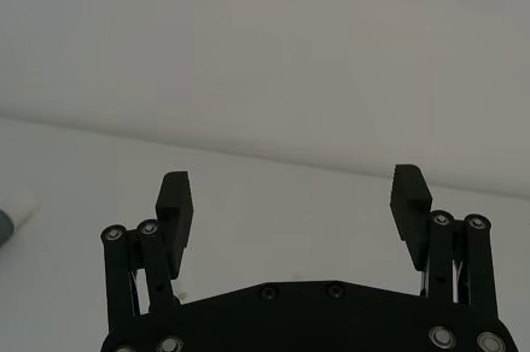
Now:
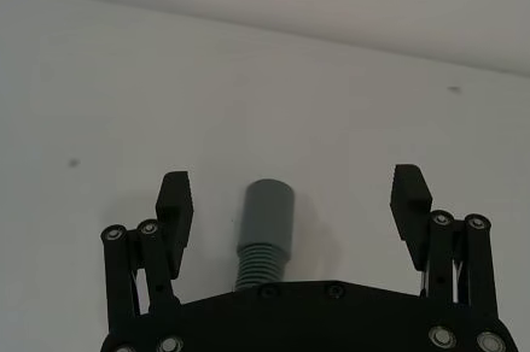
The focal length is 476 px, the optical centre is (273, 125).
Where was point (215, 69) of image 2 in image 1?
[295, 213]
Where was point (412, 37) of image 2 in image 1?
[478, 179]
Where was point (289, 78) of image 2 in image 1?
[365, 221]
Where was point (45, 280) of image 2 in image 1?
out of view
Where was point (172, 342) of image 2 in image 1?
on the gripper
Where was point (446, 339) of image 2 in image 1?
on the gripper
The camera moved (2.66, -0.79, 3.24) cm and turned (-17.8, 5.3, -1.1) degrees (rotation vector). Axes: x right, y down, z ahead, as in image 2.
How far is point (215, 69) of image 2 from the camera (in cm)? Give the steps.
Same point in image 1: (295, 213)
Lens distortion: small
Without the rotation = (295, 213) rotated by (17.8, -5.3, 1.1) degrees = (250, 64)
Shift in x = 250 - 215 = 35 px
Pixels from centre = 250 - 273 = -23 px
Depth = (focal length · move right - pixels from centre · move ahead) / shift = (476 · 2.66 - (-23) · 3.24) / 35 = (1266.16 - (-74.52)) / 35 = 1340.68 / 35 = 38.3 cm
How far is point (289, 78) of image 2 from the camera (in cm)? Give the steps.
Same point in image 1: (365, 221)
Lens distortion: small
Without the rotation = (365, 221) rotated by (17.8, -5.3, 1.1) degrees = (318, 73)
Shift in x = 318 - 289 = 29 px
Pixels from centre = 318 - 273 = 45 px
Depth = (focal length · move right - pixels from centre · move ahead) / shift = (476 · 2.66 - 45 · 3.24) / 29 = (1266.16 - 145.8) / 29 = 1120.36 / 29 = 38.6 cm
